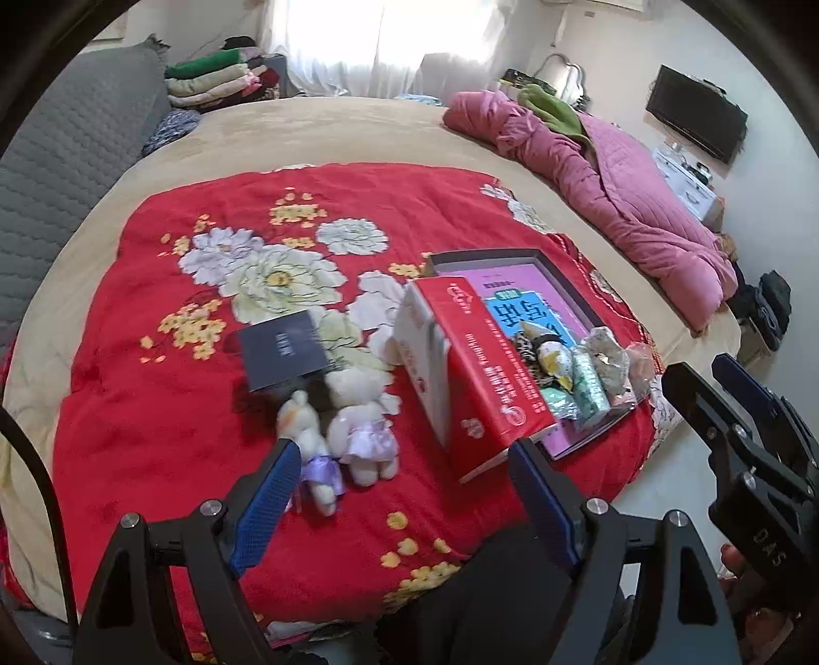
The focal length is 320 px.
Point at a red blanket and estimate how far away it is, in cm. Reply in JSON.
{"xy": [157, 430], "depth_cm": 23.6}
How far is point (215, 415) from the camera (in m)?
0.267
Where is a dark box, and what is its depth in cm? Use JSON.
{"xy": [282, 352], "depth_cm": 25.8}
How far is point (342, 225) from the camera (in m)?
0.479
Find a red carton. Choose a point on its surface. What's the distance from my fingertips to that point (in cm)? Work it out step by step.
Where the fingertips would meet: pixel (406, 439), depth ~ 13.1 cm
Red carton: pixel (481, 400), depth ~ 23.5 cm
Ahead = object depth - fingertip depth = 23.5 - 13.1 = 10.4 cm
Right of the fingertips ~ 5.8 cm
Down from the fingertips ~ -0.2 cm
Distance = sqrt(ahead**2 + right**2 + down**2) = sqrt(10.4**2 + 5.8**2 + (-0.2)**2) = 11.9 cm
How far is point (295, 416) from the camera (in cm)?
23.9
